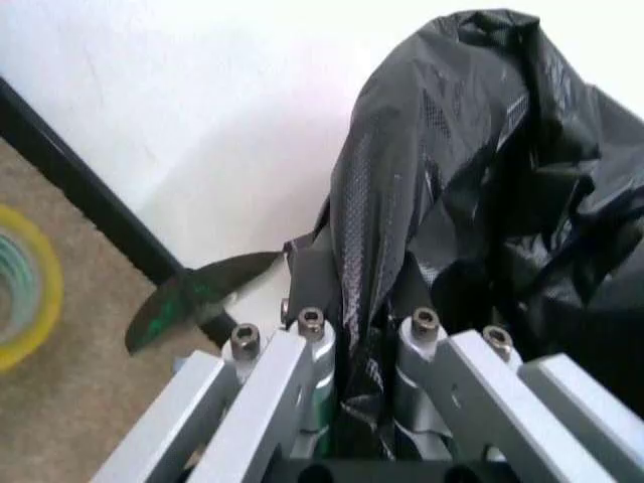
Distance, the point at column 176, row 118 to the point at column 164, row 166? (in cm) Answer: around 5.1cm
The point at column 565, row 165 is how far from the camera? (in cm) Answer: around 14.4cm
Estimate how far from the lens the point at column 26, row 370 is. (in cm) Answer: around 31.2cm
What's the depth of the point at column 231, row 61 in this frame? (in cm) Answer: around 30.0cm
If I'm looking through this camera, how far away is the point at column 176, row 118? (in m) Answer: around 0.330m
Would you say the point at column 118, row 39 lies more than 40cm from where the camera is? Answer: no
